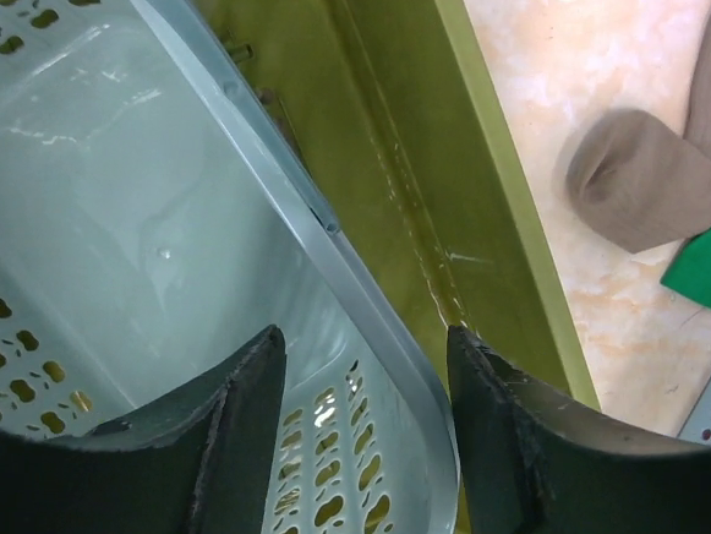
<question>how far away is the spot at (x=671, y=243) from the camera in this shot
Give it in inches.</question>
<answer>Approx. 12.6 inches</answer>
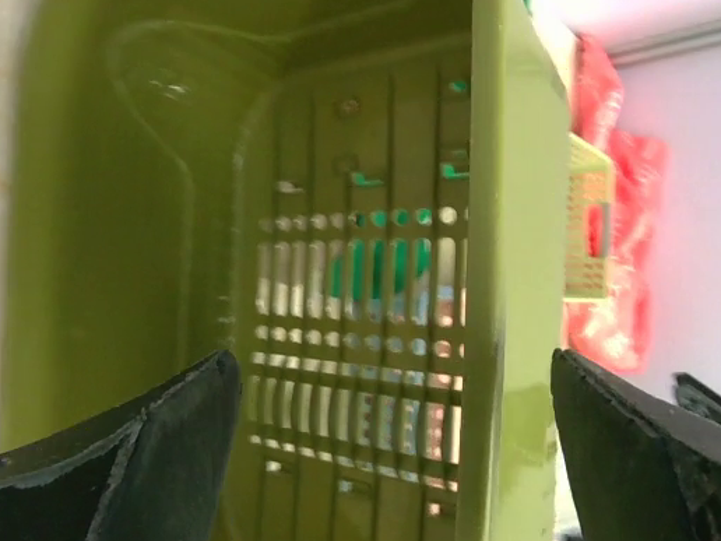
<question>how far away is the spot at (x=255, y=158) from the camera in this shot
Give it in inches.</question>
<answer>Approx. 15.0 inches</answer>
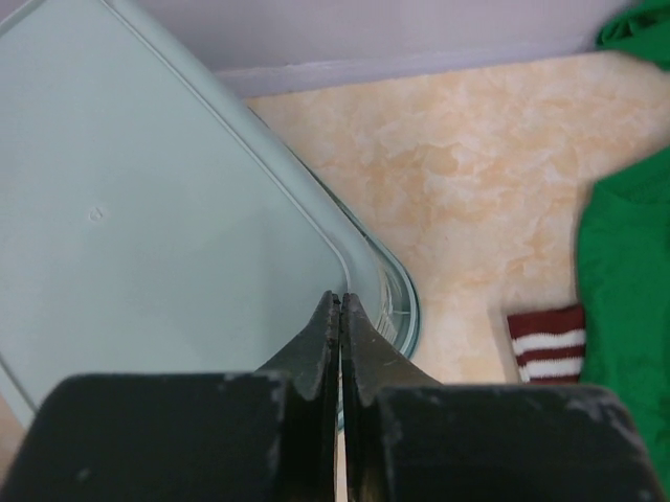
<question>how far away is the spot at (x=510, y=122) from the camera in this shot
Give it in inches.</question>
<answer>Approx. 13.2 inches</answer>
